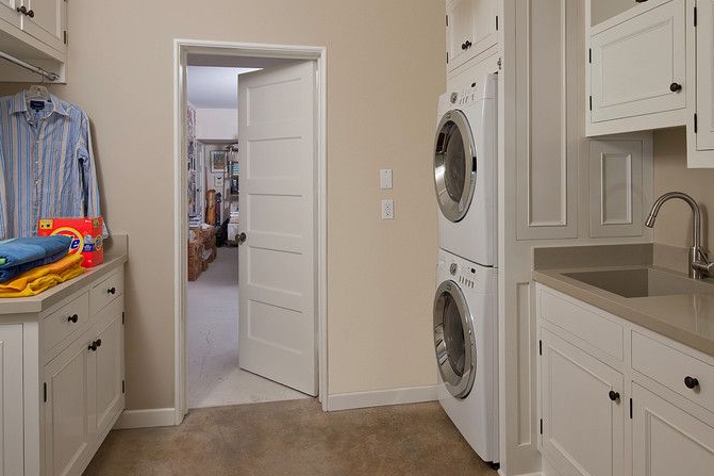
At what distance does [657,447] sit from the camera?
1.52 metres

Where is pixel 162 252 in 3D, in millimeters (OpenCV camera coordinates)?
(-1022, 77, 2918)

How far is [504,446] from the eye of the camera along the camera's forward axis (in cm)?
232

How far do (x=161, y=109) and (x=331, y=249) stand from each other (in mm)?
1159

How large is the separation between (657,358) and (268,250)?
243 cm

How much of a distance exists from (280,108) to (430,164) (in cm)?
99

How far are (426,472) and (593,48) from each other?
199cm

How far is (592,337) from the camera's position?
186 cm

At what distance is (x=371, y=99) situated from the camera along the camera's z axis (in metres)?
3.02

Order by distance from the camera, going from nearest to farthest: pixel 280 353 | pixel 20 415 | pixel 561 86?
pixel 20 415
pixel 561 86
pixel 280 353

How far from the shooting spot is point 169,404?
2.97 m

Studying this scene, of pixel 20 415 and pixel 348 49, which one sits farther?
pixel 348 49

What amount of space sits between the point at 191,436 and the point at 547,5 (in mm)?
2672

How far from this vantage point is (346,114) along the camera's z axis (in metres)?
3.00

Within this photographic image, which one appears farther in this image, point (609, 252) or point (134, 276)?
point (134, 276)

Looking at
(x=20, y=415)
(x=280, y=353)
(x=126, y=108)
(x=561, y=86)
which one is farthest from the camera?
(x=280, y=353)

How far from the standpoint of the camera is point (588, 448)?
190cm

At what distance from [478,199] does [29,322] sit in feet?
5.66

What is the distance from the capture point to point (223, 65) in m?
3.40

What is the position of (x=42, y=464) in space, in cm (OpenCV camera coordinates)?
(-103, 74, 184)

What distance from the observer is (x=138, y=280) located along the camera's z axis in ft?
9.57

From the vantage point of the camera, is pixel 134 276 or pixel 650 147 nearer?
pixel 650 147

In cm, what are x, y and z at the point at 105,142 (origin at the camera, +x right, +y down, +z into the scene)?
(-128, -49, 284)
